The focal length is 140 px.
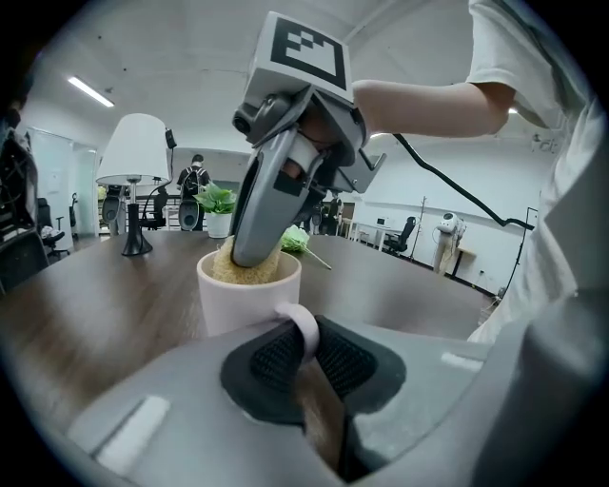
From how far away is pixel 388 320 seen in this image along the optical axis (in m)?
0.184

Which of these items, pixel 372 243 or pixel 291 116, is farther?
pixel 372 243

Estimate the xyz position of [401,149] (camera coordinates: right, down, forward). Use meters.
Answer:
(2.760, -2.785, 3.277)

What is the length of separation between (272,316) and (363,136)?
0.158m

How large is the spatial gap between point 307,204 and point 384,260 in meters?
0.477

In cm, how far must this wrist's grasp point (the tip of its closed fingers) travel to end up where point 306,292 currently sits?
13.7

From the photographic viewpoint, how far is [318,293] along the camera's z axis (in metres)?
0.245

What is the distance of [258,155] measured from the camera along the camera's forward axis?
105 mm

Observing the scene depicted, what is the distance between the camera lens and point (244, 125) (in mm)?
95

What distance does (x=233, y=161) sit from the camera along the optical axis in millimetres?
3555

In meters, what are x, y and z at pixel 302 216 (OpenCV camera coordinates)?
(-0.005, -0.033, 0.163)

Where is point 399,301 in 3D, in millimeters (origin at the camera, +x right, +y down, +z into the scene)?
(175, 107, 233)

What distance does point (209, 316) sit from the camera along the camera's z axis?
10.2 centimetres

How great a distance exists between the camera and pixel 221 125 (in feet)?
7.773

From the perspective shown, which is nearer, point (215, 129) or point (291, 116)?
point (291, 116)

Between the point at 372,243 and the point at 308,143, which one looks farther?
the point at 372,243

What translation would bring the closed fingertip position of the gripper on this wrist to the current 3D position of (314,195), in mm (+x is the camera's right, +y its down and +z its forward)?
(1, -110, 47)

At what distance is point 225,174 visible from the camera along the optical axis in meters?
3.631

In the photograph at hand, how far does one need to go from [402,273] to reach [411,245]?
12.589 ft

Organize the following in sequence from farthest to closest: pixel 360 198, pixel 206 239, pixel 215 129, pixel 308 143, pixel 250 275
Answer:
1. pixel 360 198
2. pixel 215 129
3. pixel 206 239
4. pixel 250 275
5. pixel 308 143

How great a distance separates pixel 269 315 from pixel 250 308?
1.5cm

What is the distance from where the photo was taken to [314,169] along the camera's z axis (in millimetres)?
100

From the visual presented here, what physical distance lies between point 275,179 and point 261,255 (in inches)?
2.15

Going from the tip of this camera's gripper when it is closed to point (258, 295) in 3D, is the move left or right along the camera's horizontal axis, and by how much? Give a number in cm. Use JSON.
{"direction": "left", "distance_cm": 4.2}

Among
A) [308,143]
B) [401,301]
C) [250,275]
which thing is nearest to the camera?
[308,143]

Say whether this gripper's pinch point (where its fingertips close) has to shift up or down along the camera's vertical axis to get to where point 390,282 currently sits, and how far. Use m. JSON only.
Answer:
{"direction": "down", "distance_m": 0.038}

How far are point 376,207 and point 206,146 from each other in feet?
15.708
